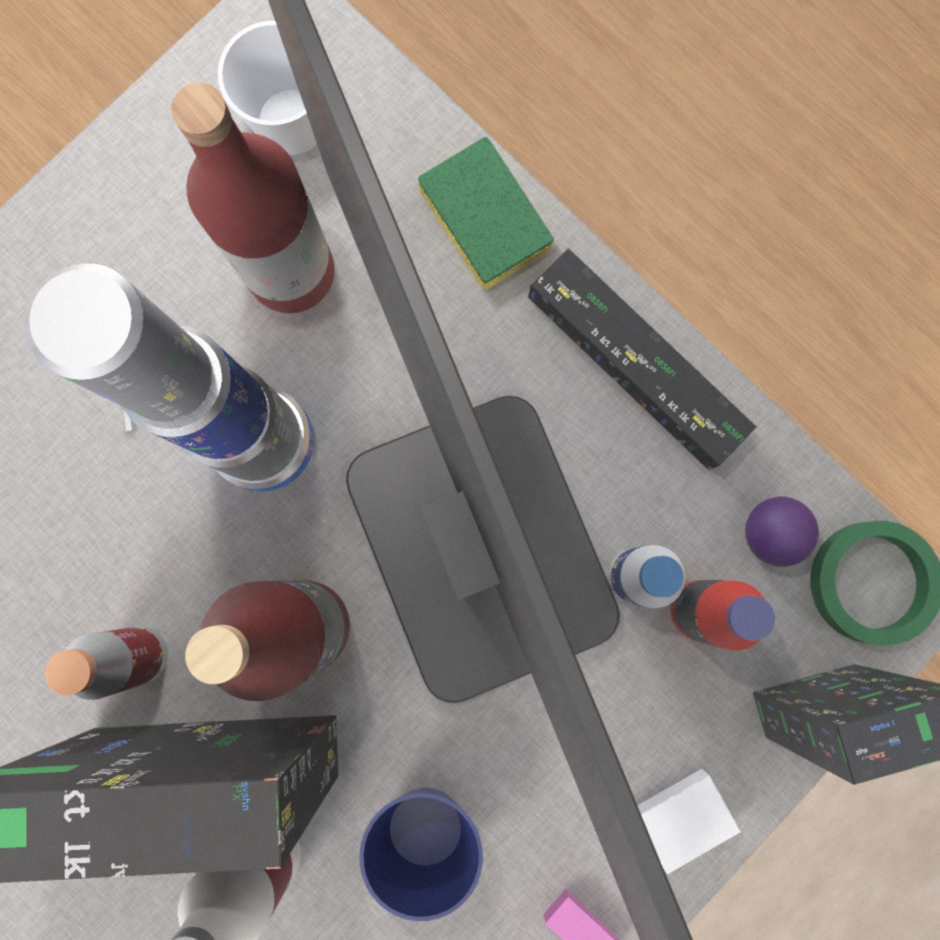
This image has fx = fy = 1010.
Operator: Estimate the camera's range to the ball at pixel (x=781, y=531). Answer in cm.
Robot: 78.8
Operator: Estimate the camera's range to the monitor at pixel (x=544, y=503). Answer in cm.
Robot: 83.5
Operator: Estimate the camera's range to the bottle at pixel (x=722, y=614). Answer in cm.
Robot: 70.7
